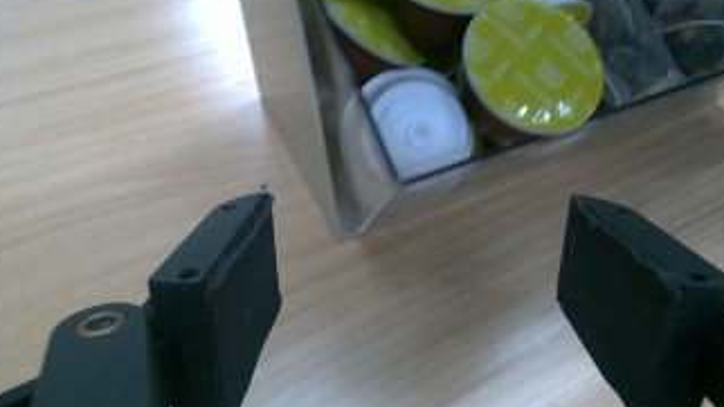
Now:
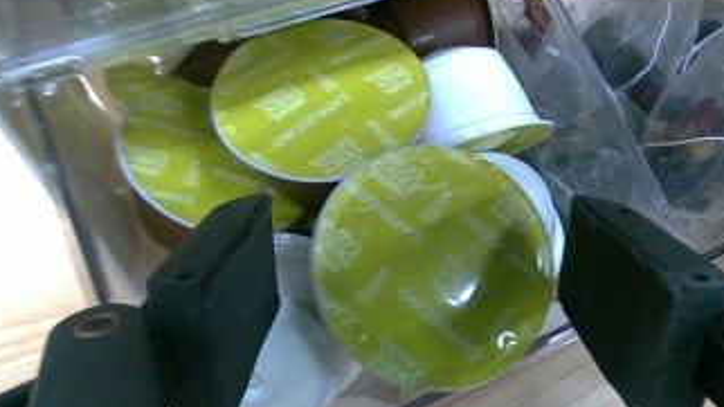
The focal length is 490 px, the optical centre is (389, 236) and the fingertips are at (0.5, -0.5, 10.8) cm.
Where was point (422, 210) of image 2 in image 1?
[527, 31]
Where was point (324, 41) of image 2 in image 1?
out of view
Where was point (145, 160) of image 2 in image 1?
[337, 6]
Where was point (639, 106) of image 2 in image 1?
[647, 9]
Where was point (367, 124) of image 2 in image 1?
out of view
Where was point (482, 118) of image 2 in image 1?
out of view
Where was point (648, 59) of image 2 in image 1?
out of view
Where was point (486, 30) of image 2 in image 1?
out of view
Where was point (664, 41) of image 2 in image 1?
out of view
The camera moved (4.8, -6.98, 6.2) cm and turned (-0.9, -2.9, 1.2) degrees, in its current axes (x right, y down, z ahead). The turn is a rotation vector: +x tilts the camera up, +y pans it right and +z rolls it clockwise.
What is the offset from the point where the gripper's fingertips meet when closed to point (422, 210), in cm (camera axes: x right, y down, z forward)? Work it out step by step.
Match in image 1: (527, 31)
Lens distortion: small
With the camera's turn undone = (527, 31) rotated by (0.9, 2.9, -1.2) degrees = (551, 15)
Shift in y = 15 - 210 = -195 px
Pixels from centre = 15 - 236 = -221 px
Depth = (focal length * move down - pixels from centre * move ahead) / shift = (490 * (-6.98) - (-221) * 6.2) / (-195) = (-3420.2 - (-1370.2)) / (-195) = -2050 / (-195) = 10.5 cm
Right of the camera = (x - centre x) * depth / focal length = (422 - 389) * 10.5 / 490 = 0.7 cm
Down from the camera = (y - centre y) * depth / focal length = (210 - 236) * 10.5 / 490 = -0.6 cm
From the fingertips = (right, down, depth) - fingertips = (0.7, -0.6, 10.5) - (0.5, -0.5, 10.8) = (0.2, -0.1, -0.3) cm
If I closed now, would that point be between the fingertips? yes
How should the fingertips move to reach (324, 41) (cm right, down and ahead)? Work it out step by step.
Match in image 1: out of view, so can't triangulate
Depth by eye ≈ 12.5 cm
Right of the camera = (x - centre x) * depth / focal length = (324 - 389) * 12.5 / 490 = -1.7 cm
Down from the camera = (y - centre y) * depth / focal length = (41 - 236) * 12.5 / 490 = -5.0 cm
From the fingertips = (right, down, depth) - fingertips = (-1.7, -5.0, 12.5) - (0.5, -0.5, 10.8) = (-2.2, -4.5, 1.7) cm
If I closed now, would that point be between the fingertips? no
